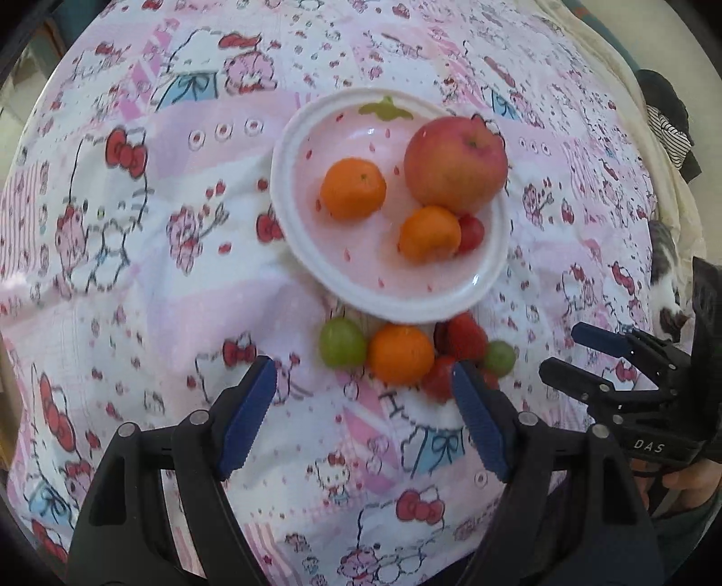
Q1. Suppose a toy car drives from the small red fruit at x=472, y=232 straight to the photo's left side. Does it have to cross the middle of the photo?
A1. yes

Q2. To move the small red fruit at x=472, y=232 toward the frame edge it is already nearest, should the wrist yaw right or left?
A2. left

